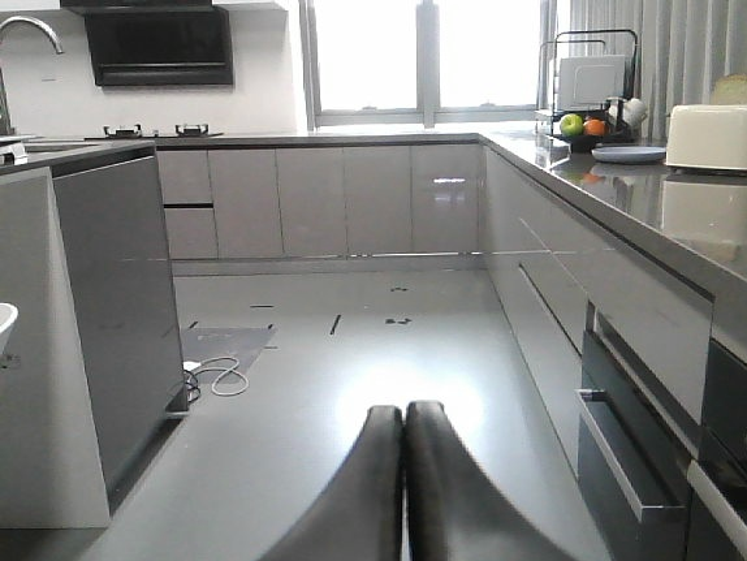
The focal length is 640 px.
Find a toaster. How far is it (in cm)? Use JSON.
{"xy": [716, 137], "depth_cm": 147.9}
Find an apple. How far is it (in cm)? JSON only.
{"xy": [570, 124], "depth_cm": 222.0}
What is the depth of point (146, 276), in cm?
191.3
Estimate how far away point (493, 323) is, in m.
2.99
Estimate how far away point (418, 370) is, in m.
2.50
